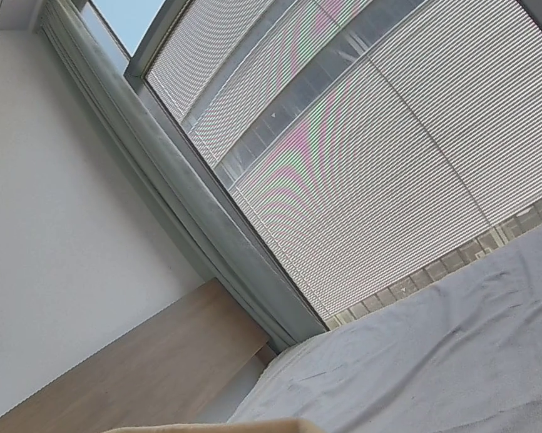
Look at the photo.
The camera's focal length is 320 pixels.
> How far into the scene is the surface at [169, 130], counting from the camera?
About 1.59 m
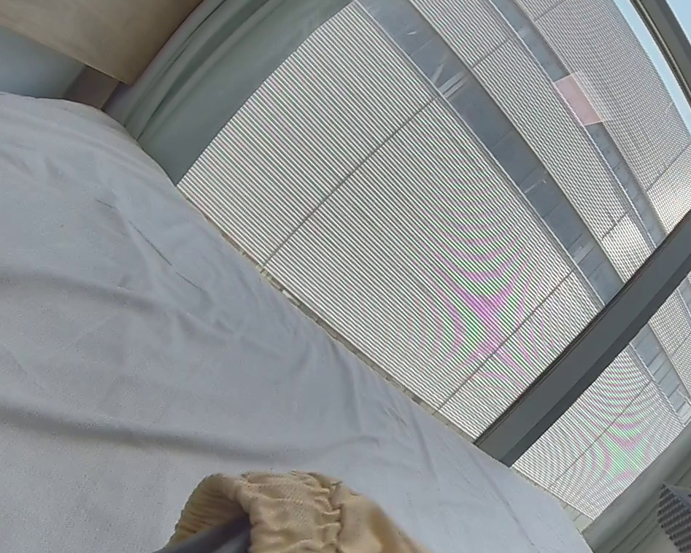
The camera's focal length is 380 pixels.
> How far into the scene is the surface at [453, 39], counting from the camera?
About 1.02 m
